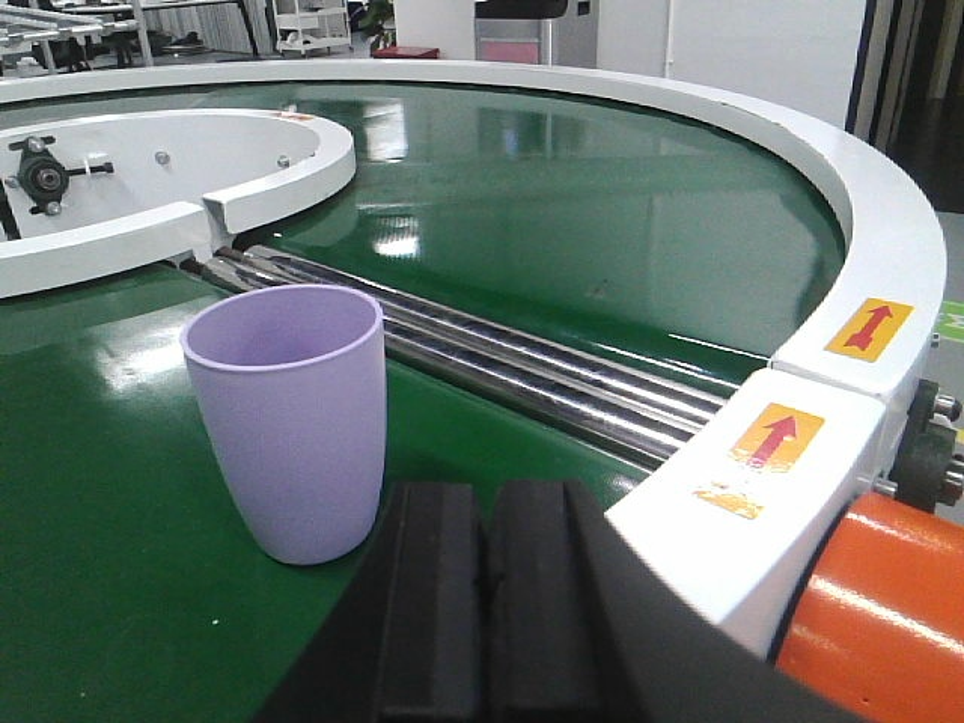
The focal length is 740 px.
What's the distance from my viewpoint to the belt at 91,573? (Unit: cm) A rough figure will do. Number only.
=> 32
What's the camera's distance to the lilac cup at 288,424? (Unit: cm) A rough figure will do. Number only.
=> 27
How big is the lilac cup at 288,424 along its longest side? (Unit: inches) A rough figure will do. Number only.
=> 5
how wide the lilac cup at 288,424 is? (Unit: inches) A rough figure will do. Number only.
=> 3
